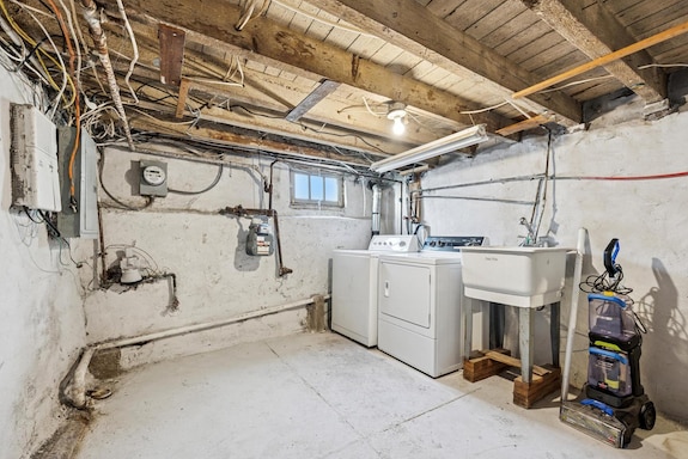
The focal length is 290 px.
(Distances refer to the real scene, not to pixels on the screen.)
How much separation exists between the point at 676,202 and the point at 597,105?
2.96 feet

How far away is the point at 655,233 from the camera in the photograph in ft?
6.44

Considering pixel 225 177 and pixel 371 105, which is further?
pixel 225 177

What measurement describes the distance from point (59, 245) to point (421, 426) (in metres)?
2.65

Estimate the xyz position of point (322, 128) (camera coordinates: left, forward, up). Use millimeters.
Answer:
(203, 2765, 947)

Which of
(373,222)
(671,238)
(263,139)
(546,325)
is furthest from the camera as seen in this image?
(373,222)

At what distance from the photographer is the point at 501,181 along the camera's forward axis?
2898 millimetres

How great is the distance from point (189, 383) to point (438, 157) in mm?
3442

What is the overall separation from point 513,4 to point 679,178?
1.64 meters

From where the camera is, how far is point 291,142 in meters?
3.13

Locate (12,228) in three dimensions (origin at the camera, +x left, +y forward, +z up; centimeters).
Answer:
(154, 136, 0)

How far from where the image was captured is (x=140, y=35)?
5.03 ft

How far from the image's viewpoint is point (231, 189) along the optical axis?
3.18 metres

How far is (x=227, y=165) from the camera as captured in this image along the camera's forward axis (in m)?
3.15

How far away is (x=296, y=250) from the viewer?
3.54 metres

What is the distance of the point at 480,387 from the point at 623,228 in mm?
1573

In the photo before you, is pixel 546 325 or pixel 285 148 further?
pixel 285 148

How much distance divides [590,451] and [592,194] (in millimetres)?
1752

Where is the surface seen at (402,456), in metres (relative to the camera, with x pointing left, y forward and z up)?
(-0.32, 1.55, -1.23)

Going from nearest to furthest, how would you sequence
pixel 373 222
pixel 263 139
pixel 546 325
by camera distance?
pixel 546 325 < pixel 263 139 < pixel 373 222

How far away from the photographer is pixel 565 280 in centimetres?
236

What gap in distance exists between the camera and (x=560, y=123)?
2.36 m

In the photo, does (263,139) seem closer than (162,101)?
No
